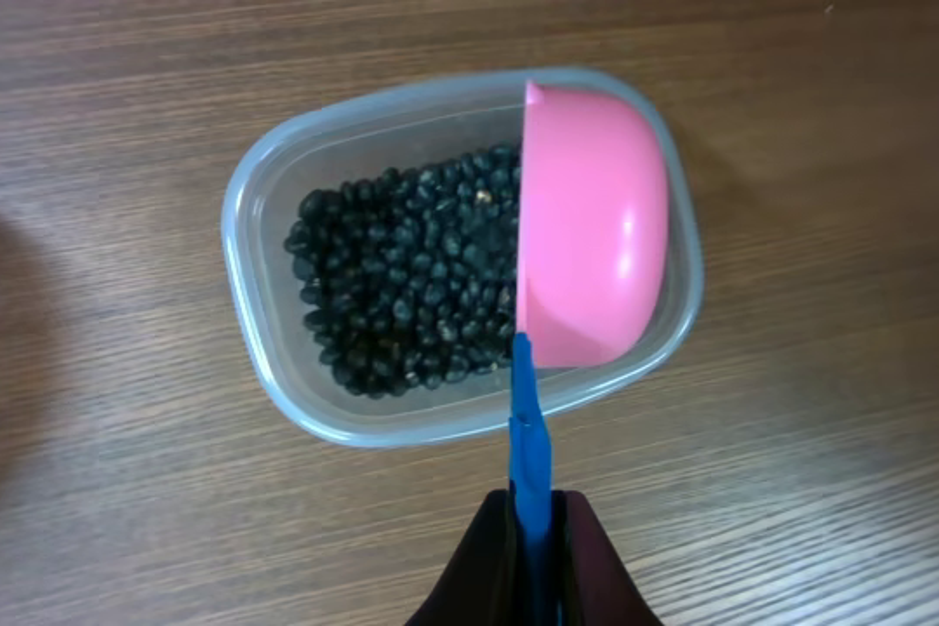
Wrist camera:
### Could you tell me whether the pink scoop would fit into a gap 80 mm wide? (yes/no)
Yes

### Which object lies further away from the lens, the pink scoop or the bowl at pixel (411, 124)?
The bowl

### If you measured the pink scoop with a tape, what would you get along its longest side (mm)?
Roughly 62 mm

